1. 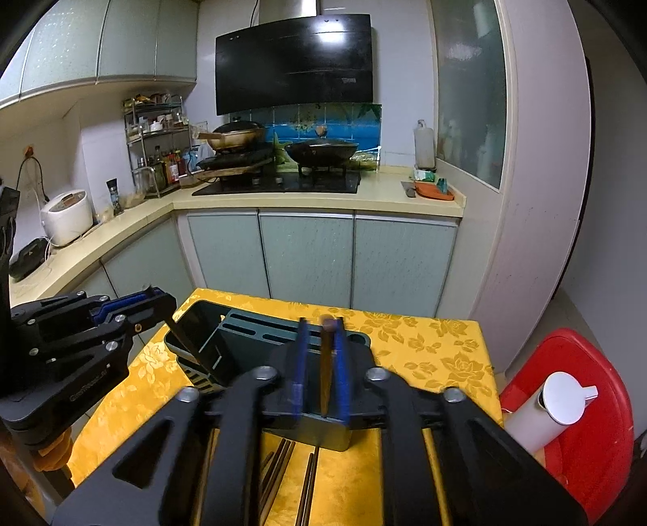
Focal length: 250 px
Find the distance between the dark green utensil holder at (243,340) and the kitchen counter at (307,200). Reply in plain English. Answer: The dark green utensil holder at (243,340) and the kitchen counter at (307,200) are 69.6 centimetres apart.
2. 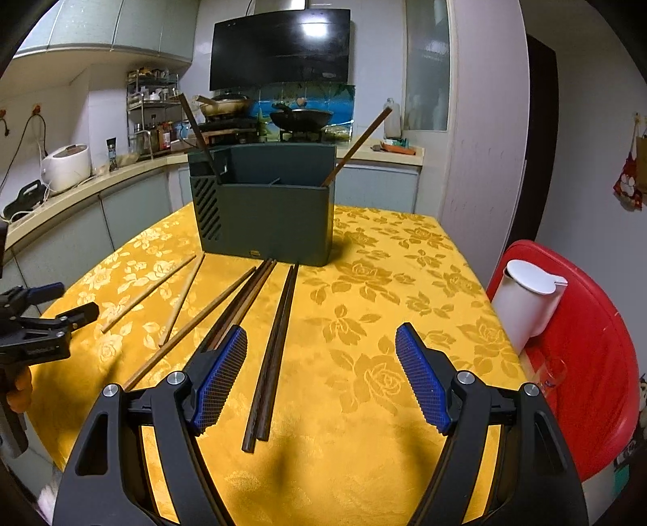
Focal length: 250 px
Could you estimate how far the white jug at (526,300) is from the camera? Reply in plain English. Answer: The white jug at (526,300) sits 36.8 centimetres from the camera.
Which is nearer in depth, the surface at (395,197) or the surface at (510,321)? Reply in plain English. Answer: Looking at the surface at (395,197) and the surface at (510,321), the camera sits closer to the surface at (510,321).
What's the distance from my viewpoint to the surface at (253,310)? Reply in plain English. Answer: The surface at (253,310) appears at a camera distance of 26.9 centimetres.
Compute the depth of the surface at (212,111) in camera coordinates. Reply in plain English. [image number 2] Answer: The distance from the camera to the surface at (212,111) is 101.8 centimetres.
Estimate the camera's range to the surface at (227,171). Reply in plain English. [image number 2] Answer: The surface at (227,171) lies at roughly 33.3 centimetres from the camera.
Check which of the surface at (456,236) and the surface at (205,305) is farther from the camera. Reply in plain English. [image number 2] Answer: Out of the surface at (456,236) and the surface at (205,305), the one further from the camera is the surface at (456,236).
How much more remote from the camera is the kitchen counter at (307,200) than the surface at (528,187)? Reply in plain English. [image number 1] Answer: Subtracting the depth of the surface at (528,187) from that of the kitchen counter at (307,200) gives 42.8 centimetres.
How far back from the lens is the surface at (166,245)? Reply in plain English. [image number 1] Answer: The estimated depth of the surface at (166,245) from the camera is 97.3 centimetres.
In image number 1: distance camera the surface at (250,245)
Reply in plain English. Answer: Seen from the camera, the surface at (250,245) lies at a depth of 100.7 centimetres.
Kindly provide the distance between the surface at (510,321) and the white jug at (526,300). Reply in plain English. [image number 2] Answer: From the surface at (510,321) to the white jug at (526,300) it is 6.5 centimetres.
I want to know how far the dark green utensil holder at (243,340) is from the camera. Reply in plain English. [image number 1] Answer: Looking through the camera, the dark green utensil holder at (243,340) is about 24.0 centimetres away.
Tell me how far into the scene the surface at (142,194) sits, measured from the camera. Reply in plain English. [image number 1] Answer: The range from the camera to the surface at (142,194) is 103.2 centimetres.
